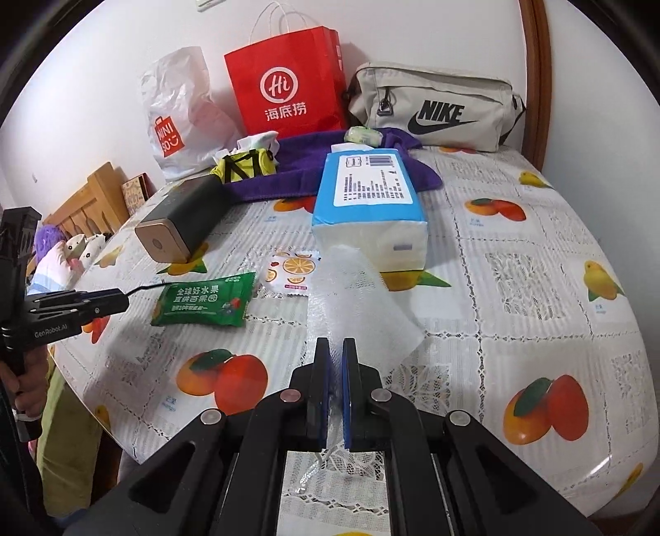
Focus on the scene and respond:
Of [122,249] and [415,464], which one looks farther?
[122,249]

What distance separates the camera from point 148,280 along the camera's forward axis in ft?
0.865

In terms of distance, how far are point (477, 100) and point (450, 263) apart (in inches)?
15.75

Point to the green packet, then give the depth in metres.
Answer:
[206,300], 0.215 metres

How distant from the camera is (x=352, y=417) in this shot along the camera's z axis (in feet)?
0.224

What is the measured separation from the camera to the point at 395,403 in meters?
0.070

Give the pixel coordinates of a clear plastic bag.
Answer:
(355, 301)

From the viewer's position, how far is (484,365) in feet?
0.477

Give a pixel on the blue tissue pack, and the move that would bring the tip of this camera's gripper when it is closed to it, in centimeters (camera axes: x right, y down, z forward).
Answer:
[367, 202], offset (2.5, -9.8, 6.5)

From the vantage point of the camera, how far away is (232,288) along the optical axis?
0.217m

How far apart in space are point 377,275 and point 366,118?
1.483ft

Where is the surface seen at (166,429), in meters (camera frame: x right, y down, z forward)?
(-0.129, 0.114, 0.138)

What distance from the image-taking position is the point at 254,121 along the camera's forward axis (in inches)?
18.73

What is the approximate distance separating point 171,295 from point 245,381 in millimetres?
137

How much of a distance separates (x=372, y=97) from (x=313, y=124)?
0.138 m

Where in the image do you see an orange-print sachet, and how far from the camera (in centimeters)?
(291,268), 22.5 centimeters

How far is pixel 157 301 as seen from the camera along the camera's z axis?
0.236m

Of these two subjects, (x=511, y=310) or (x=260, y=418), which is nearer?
(x=260, y=418)

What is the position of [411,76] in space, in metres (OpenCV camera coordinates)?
(0.146, -0.391, 0.356)

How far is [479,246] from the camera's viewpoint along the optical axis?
223 mm

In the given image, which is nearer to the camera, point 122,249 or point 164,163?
point 122,249
